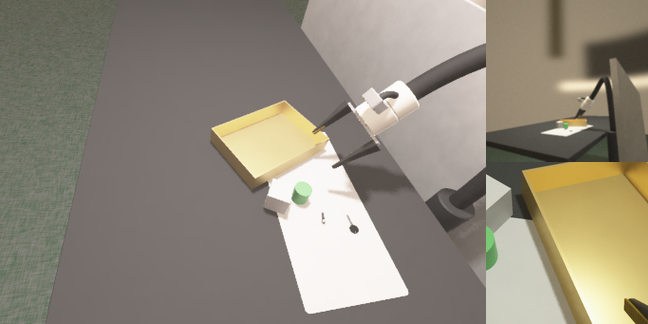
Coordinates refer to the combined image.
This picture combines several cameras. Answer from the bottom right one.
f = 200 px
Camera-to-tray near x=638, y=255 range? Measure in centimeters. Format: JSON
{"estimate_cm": 26.5}
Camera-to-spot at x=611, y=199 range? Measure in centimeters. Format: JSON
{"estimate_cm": 30.9}
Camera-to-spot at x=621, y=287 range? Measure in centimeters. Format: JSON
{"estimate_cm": 23.8}
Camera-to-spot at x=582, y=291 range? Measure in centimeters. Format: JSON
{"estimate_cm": 22.6}
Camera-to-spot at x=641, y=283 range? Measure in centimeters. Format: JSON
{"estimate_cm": 24.5}
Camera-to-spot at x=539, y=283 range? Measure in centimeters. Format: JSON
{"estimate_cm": 22.4}
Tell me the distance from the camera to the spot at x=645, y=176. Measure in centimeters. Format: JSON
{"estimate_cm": 31.2}
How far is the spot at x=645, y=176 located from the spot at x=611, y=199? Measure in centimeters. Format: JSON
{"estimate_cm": 5.8}
